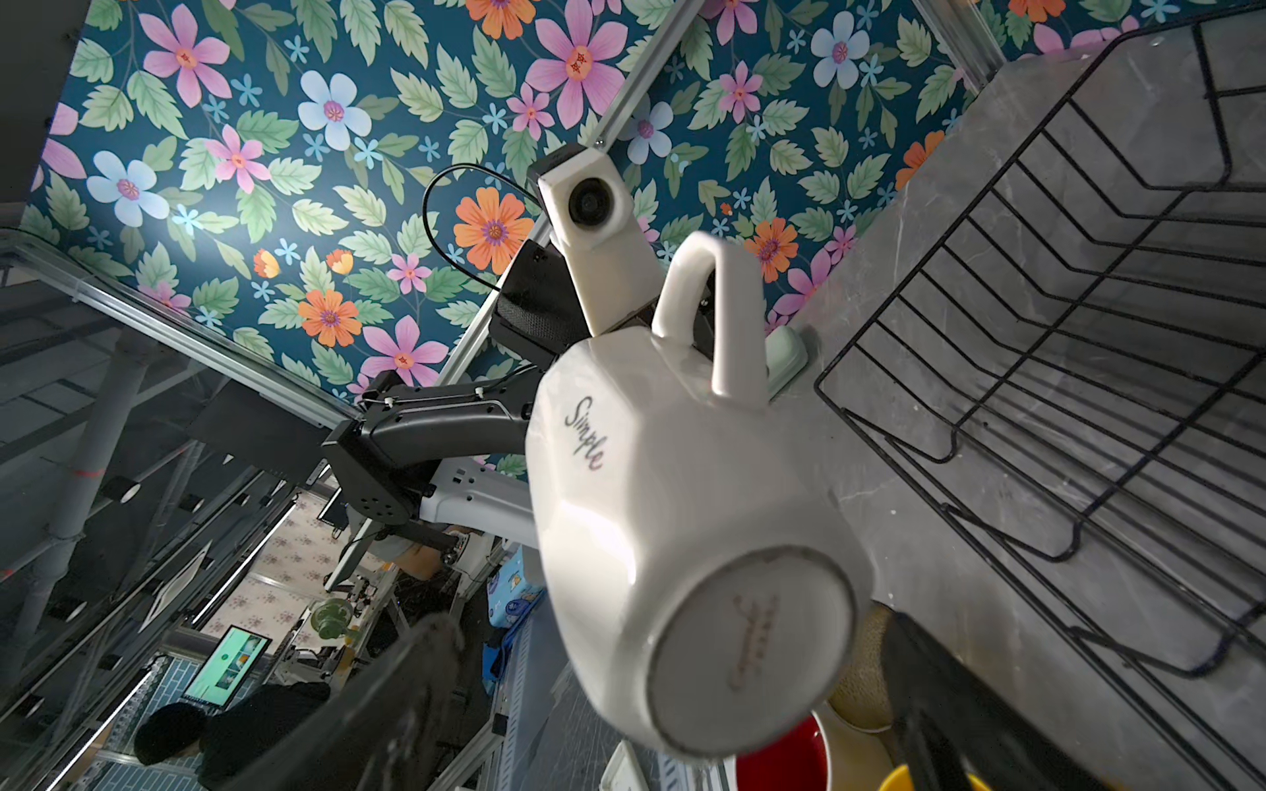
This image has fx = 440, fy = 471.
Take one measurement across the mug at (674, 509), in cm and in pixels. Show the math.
Physical size ≈ 6.2 cm
Edge pixels: (542, 559), (798, 464)
Size in the image = √((798 - 542)² + (559 - 464)²) = 273 px
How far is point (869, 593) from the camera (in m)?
0.10
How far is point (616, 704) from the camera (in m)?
0.08
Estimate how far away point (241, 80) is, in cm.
58.2
